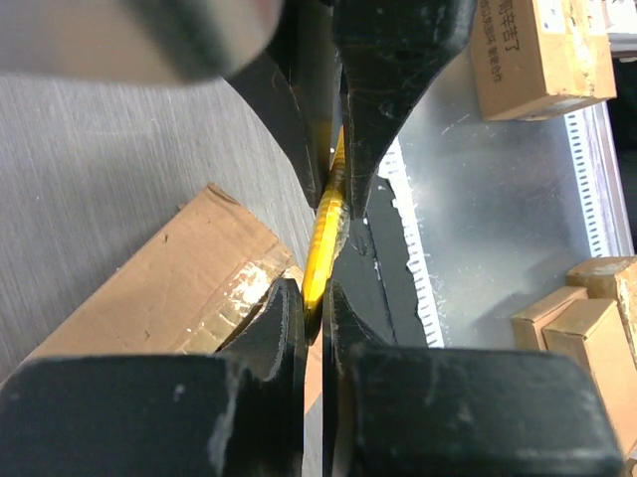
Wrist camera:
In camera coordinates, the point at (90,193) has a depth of 32.2 centimetres.
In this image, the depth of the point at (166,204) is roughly 34.8 centimetres.
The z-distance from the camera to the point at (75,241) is 31.6 centimetres.
